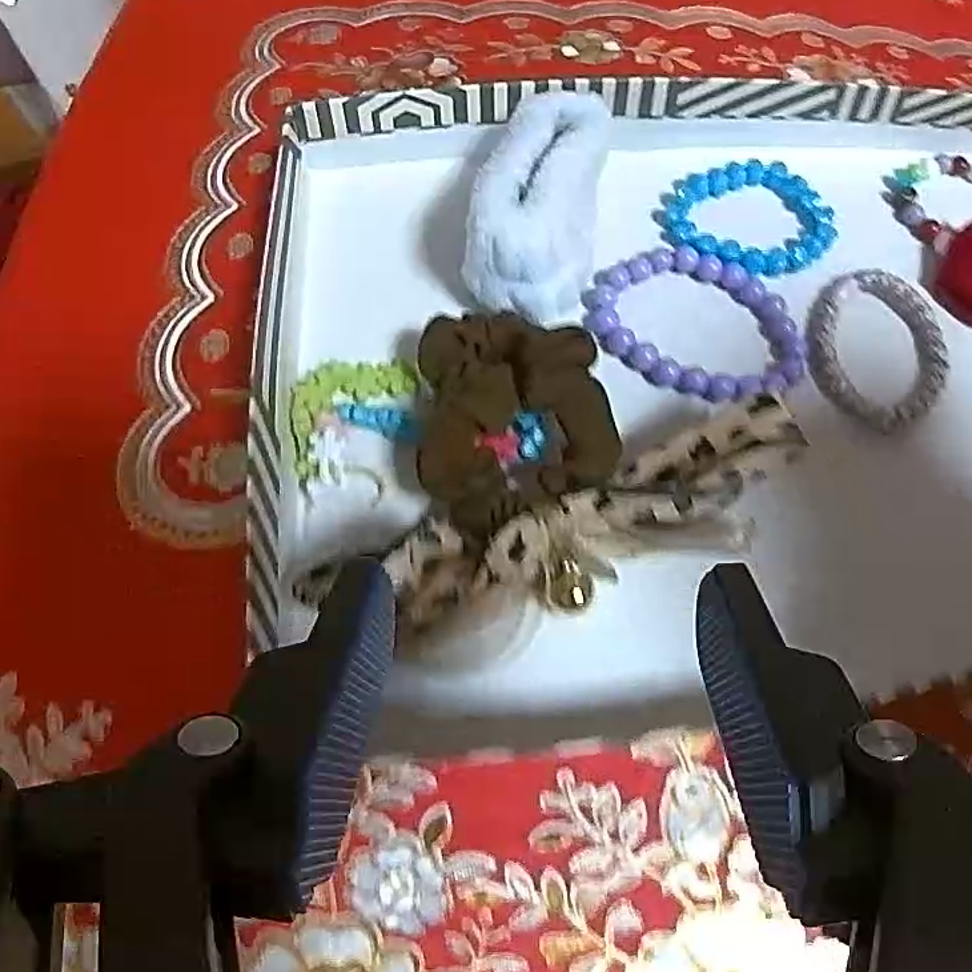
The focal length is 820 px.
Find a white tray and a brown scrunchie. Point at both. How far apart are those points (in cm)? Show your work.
White tray: at (910, 555), depth ≈ 23.8 cm
Brown scrunchie: at (487, 369), depth ≈ 23.7 cm
Offset across the image ≈ 14.4 cm
Depth offset = 23.8 - 23.7 = 0.1 cm
Total distance = √(offset across the image² + depth offset²) = √(14.4² + 0.1²) = 14.4 cm
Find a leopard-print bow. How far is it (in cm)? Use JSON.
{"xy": [673, 495], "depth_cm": 22.5}
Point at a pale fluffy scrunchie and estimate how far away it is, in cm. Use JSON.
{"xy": [533, 201], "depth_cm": 24.1}
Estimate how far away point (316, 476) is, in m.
0.238
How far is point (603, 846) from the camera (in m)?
0.194
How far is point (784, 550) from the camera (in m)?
0.238
